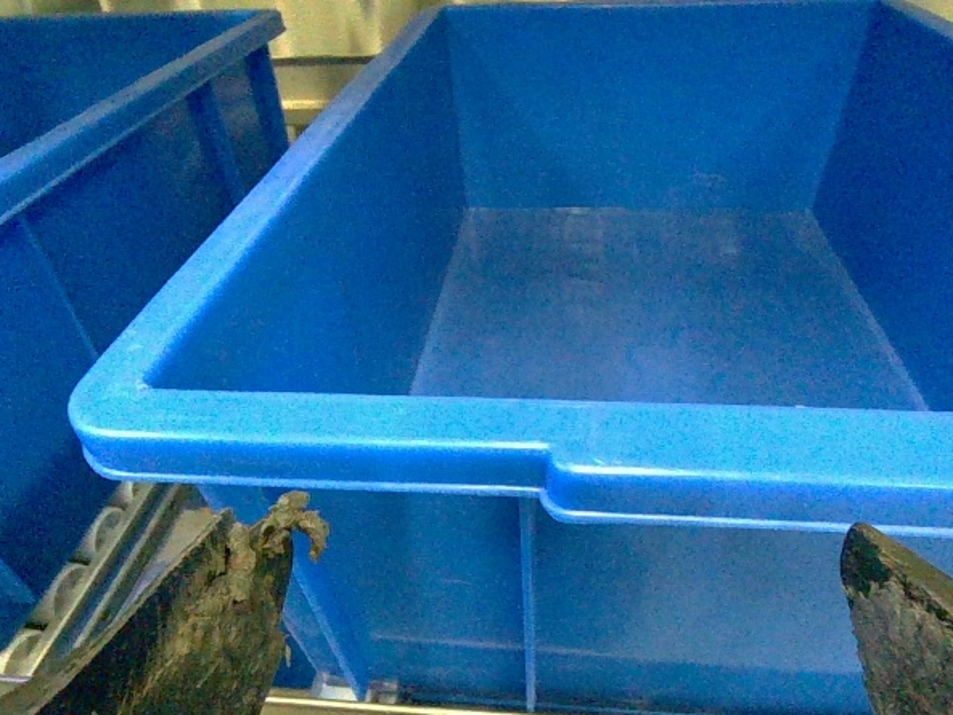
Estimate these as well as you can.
[INFO] remaining TCP advance to the blue box located at 547,452: 3 cm
